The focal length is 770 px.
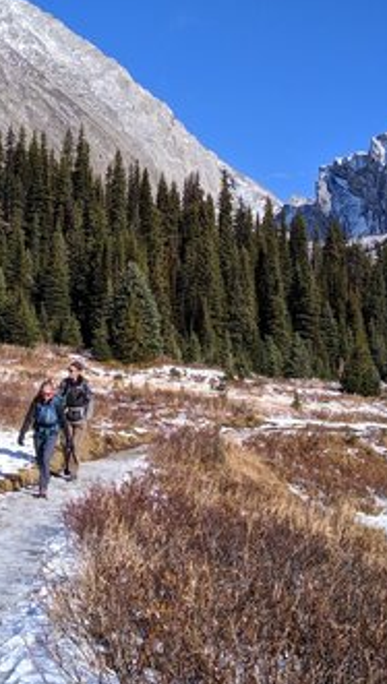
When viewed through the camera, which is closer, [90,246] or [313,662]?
[313,662]

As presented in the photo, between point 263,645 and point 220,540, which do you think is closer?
point 263,645

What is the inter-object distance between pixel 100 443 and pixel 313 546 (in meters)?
12.6

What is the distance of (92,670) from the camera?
569cm

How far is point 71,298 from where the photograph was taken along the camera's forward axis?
2900 inches

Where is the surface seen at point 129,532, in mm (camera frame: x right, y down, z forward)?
(-774, 2254, 9278)

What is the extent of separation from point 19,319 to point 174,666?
165 ft

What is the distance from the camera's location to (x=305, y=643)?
579 centimetres

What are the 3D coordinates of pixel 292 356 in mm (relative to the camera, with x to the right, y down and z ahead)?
(8474, 1196, 67274)

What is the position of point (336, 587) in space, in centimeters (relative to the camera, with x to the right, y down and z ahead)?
(126, 218, 711)

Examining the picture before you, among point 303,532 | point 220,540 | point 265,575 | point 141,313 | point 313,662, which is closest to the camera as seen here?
point 313,662

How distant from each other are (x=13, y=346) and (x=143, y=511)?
43.3m

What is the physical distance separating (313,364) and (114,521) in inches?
2500

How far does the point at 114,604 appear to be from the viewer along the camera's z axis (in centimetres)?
636

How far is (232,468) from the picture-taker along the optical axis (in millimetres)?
19138

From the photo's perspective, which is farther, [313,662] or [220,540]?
[220,540]

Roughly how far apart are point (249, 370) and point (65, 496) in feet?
159

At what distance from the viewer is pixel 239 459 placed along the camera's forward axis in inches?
805

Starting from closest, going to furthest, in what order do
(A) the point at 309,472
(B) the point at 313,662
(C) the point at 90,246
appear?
(B) the point at 313,662
(A) the point at 309,472
(C) the point at 90,246

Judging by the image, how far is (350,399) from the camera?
5249 cm

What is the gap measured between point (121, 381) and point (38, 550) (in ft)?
114

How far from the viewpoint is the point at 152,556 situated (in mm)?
7688

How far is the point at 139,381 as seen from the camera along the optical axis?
46155mm
